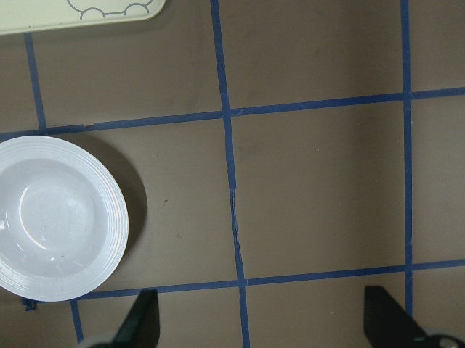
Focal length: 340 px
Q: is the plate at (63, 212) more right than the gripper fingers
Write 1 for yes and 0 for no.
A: 0
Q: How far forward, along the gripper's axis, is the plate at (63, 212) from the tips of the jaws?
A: 301 millimeters
